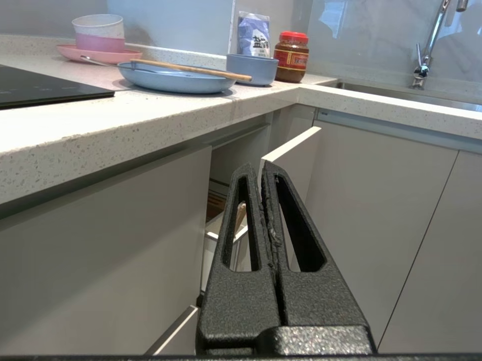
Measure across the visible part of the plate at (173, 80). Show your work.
Physical size ≈ 16.0 cm
Edges: (120, 71), (225, 89)
Size in pixels = √((225 − 120)² + (89 − 71)²) = 107 px
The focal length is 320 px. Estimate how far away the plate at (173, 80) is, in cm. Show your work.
Depth = focal length × physical size / size in pixels = 320 × 16.0 / 107 = 47.9 cm
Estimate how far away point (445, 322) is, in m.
0.801
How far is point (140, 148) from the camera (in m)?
0.350
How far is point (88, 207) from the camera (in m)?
0.337
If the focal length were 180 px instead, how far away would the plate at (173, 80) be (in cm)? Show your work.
Depth = focal length × physical size / size in pixels = 180 × 16.0 / 107 = 26.9 cm
